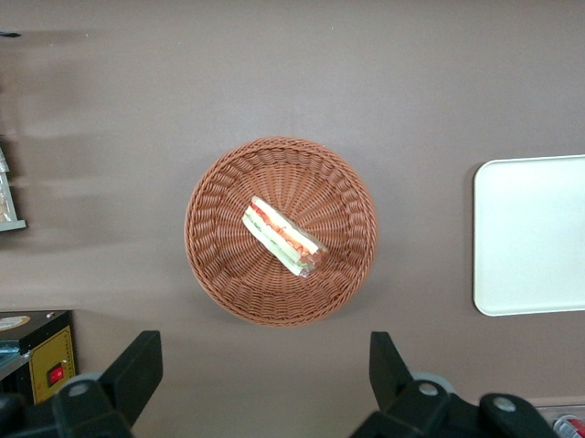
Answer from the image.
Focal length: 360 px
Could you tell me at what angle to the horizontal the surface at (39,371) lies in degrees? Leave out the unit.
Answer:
87
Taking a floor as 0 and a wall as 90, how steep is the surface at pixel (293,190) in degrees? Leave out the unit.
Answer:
1
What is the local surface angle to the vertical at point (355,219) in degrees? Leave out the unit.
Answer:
31
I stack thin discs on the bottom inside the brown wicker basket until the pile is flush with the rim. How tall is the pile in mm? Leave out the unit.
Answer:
47
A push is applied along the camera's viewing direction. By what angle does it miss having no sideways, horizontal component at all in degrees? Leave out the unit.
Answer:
6
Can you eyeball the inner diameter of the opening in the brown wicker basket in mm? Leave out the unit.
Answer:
277
